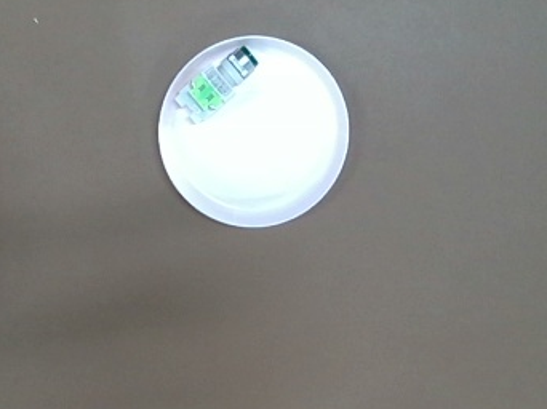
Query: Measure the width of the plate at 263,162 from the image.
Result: 18.3 cm
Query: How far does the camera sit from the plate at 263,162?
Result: 61.5 cm
